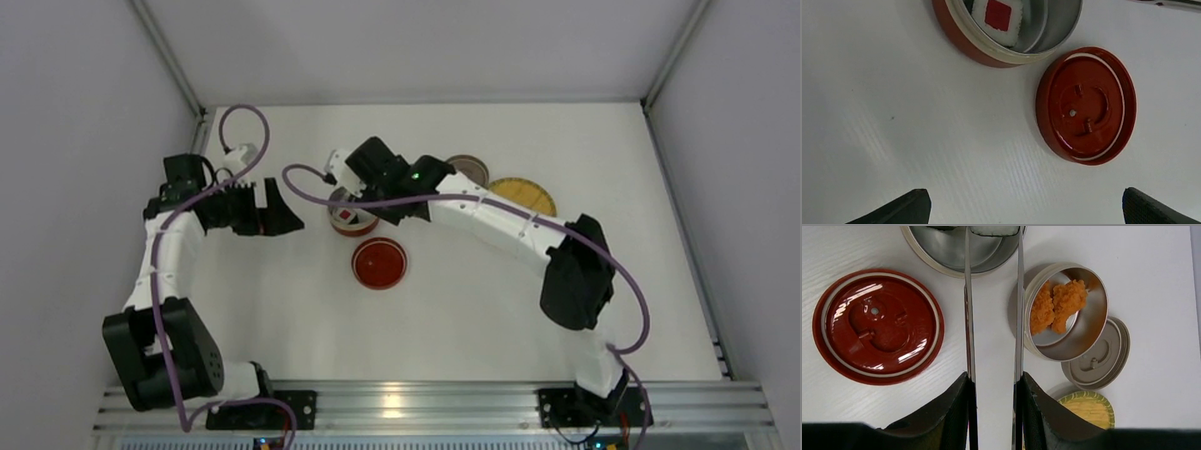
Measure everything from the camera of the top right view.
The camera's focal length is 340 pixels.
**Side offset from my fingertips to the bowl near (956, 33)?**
Left 5.1 cm

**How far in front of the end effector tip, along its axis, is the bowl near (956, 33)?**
14.9 cm

